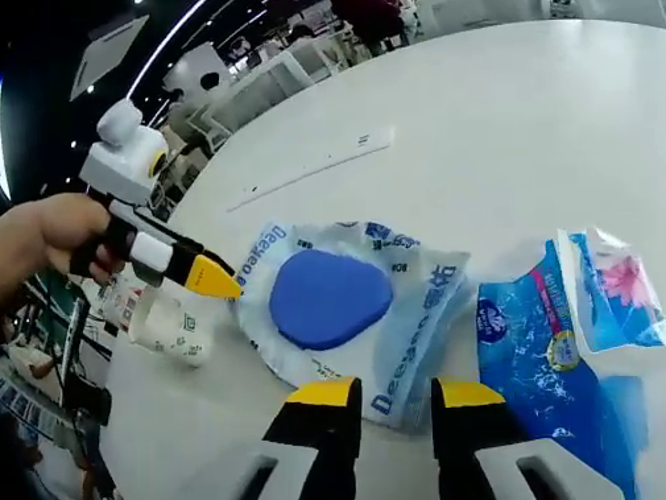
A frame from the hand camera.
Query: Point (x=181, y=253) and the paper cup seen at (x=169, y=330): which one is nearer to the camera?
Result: point (x=181, y=253)
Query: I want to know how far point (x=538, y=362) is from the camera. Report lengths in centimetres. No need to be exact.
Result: about 10 cm
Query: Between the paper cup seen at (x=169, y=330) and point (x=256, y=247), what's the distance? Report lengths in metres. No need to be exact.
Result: about 0.13 m
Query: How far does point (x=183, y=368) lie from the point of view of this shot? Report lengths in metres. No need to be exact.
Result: about 0.30 m
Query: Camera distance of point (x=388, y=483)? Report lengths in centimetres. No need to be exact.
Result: about 12 cm
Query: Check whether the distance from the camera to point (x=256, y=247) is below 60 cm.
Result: yep
